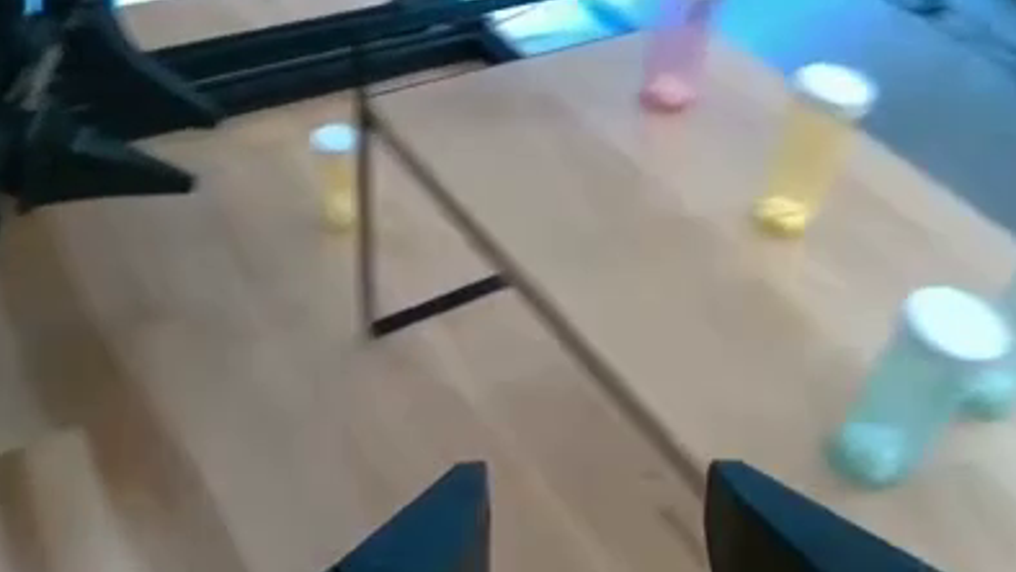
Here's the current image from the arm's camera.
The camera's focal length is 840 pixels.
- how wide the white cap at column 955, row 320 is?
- 2.7 cm.
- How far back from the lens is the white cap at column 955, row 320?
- 21.5 cm.
